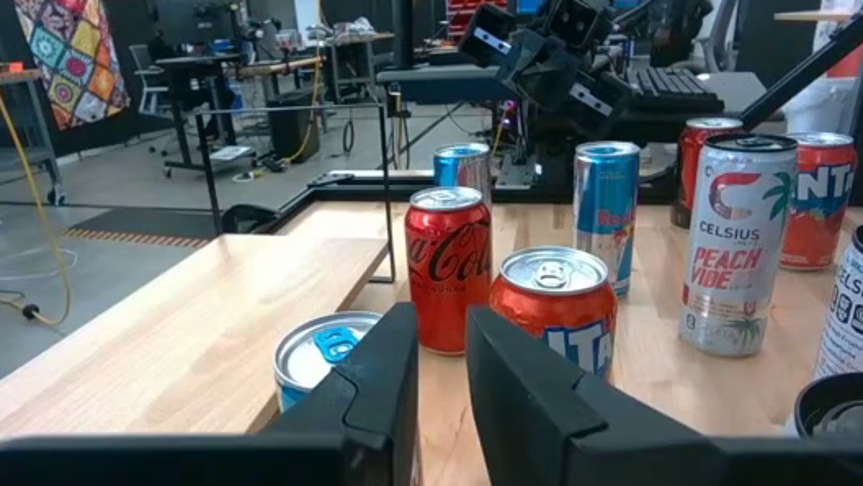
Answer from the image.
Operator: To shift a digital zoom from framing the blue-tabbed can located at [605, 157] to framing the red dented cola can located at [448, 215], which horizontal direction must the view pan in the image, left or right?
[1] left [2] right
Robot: [1] left
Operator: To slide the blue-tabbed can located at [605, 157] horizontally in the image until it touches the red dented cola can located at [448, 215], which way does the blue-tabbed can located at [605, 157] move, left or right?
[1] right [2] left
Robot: [2] left
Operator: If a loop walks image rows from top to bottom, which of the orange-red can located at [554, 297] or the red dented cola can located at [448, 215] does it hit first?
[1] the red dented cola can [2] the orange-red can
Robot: [1] the red dented cola can
